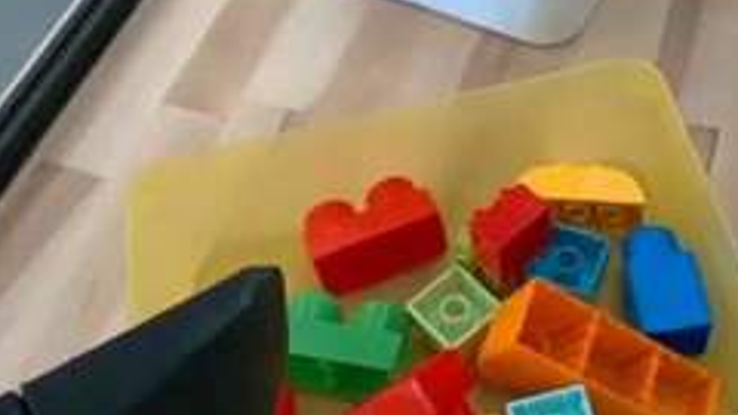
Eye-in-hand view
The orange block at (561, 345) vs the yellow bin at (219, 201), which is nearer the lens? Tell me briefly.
That's the orange block.
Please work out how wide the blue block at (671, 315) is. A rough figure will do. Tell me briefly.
Around 4 cm across.
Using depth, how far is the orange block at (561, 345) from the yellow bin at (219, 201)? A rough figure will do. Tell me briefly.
Looks like 18 cm.
